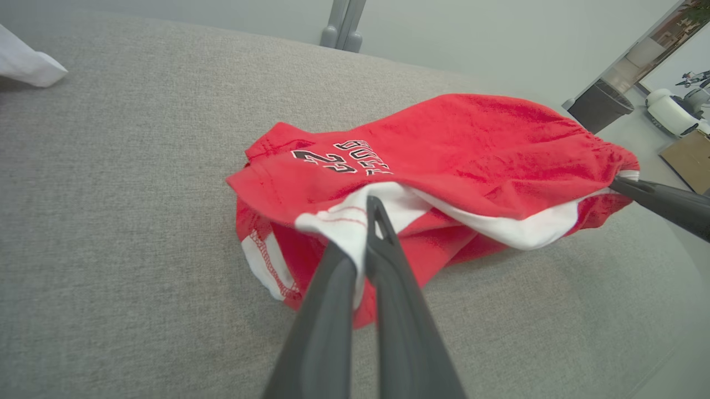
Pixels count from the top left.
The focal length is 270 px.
### i need the depth for pixel x=515, y=364
20.0 centimeters

### Roughly how far is pixel x=209, y=264 from pixel x=515, y=364 in the actual scene?
23.0 centimeters

### How far off is pixel x=542, y=270 from pixel x=259, y=264?
25.7 centimeters

### Let me know the depth of pixel x=542, y=270.
25.5 centimeters

### What distance is pixel x=200, y=88 from the camera at?
23.5 centimeters

### between pixel x=532, y=225 and pixel x=636, y=349 which is further from camera
pixel x=636, y=349

### How far from the camera would you say pixel x=209, y=264 is?
16.1 centimeters

### From the camera, how far is pixel x=259, y=264?
16.5 centimeters

